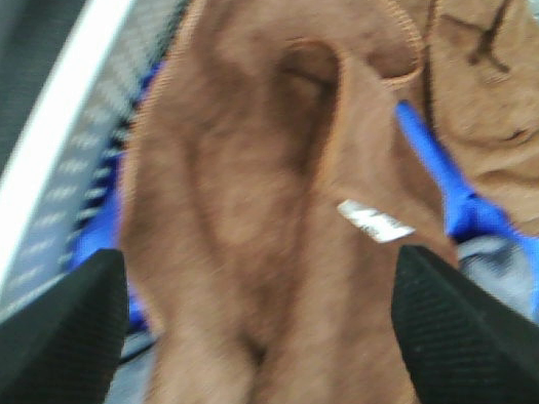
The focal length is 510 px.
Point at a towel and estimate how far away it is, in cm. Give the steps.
Position in the image: (261, 132)
Edge pixels: (122, 178), (430, 178)
Size in the image = 430 - 122 = 308 px
Real size ≈ 14.4 cm
Distance = focal length · real size / size in the image = 510 · 14.4 / 308 = 23.8 cm
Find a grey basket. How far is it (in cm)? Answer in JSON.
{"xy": [77, 154], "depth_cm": 18.4}
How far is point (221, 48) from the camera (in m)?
0.239
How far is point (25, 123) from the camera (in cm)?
30.8
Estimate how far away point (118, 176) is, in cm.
23.8
